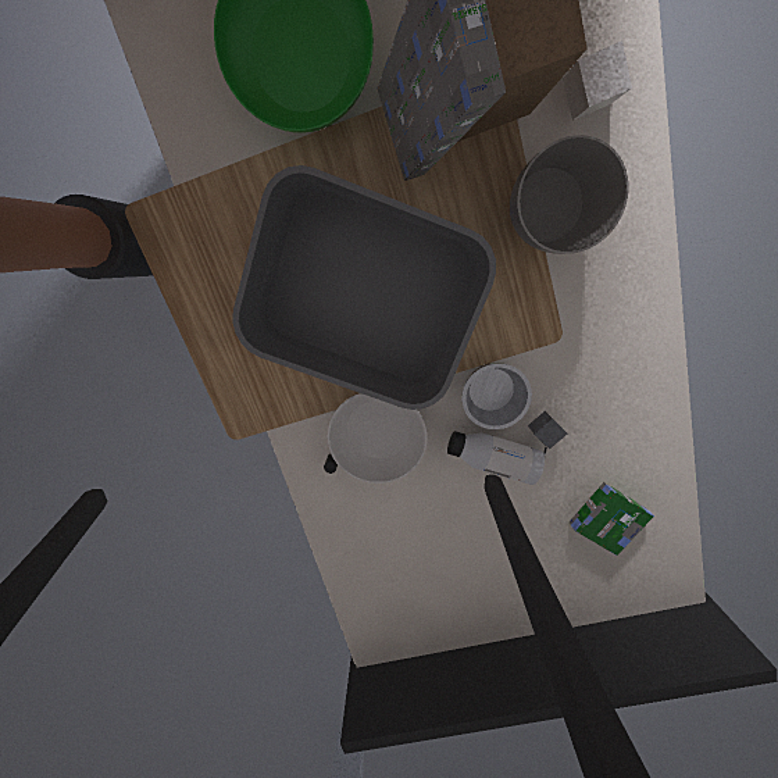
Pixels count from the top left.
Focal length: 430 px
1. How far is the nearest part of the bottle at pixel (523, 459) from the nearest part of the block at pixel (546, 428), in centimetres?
0.8cm
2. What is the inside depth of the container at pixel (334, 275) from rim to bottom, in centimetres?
9.6cm
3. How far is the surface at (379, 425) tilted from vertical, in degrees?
90°
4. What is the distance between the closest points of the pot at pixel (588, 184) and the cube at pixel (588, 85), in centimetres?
3.7cm
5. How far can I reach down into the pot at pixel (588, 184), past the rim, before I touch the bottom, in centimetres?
7.0cm
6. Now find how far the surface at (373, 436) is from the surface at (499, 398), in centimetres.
16.7cm
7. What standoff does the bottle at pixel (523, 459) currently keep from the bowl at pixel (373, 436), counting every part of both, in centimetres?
3.1cm
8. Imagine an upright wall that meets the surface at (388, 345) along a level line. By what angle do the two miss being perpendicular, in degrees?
0°
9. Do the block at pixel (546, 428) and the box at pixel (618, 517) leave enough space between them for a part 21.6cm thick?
no
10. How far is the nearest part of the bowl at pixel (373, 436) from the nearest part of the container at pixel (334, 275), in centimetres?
0.8cm
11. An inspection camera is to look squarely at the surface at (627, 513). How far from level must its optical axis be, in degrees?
90°
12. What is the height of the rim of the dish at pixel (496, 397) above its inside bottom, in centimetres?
3.1cm
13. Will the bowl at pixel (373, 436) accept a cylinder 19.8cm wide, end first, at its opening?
no
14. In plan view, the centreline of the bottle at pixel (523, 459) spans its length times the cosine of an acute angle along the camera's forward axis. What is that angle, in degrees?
78°
